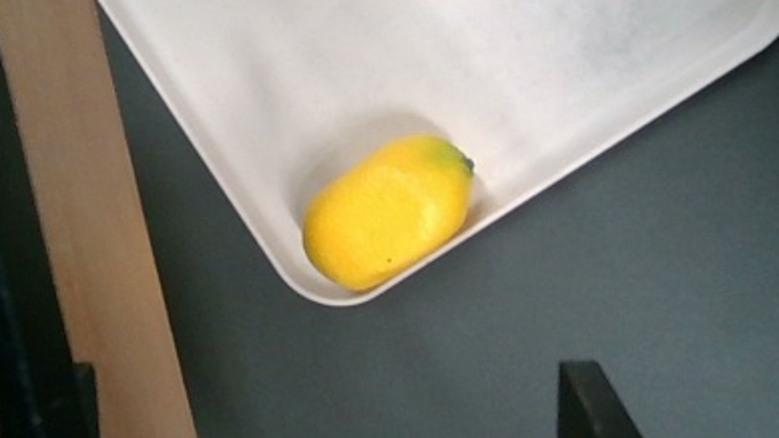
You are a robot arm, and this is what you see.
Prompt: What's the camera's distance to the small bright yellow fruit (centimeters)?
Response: 32.2 centimetres

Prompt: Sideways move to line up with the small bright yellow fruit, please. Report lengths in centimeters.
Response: 1.9 centimetres right

